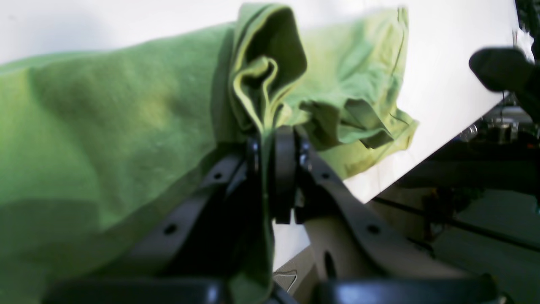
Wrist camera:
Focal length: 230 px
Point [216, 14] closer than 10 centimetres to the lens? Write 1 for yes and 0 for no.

0

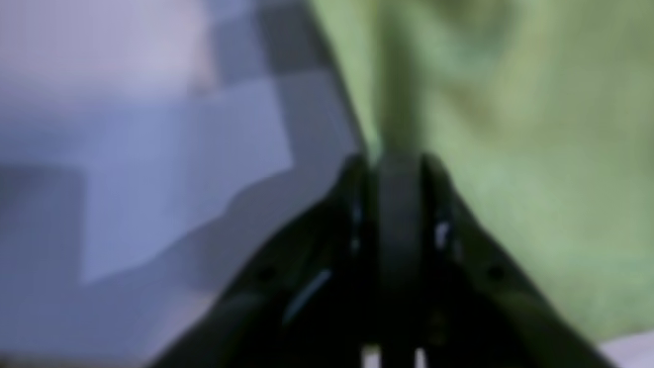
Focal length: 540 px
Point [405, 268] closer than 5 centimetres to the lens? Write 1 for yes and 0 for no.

0

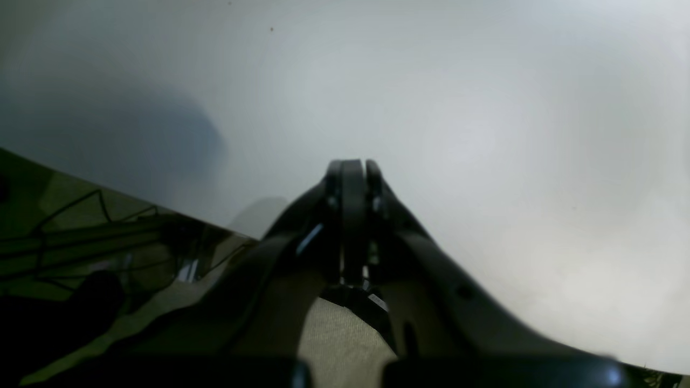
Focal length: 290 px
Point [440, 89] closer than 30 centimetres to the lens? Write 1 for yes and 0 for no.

1

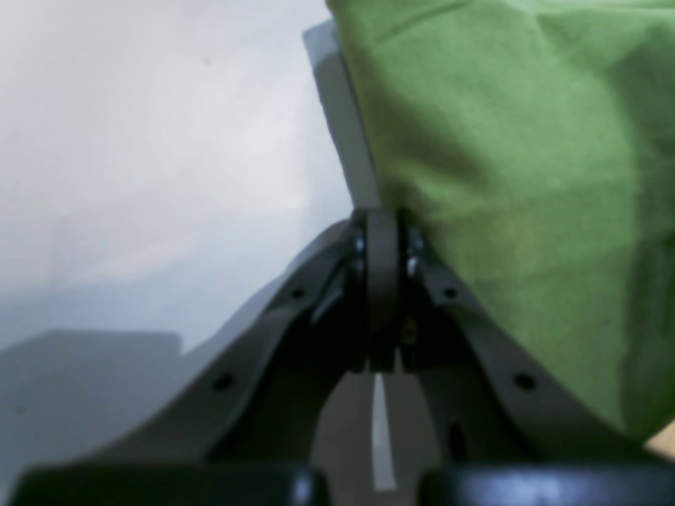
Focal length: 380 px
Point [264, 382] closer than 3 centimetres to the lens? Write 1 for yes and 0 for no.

0

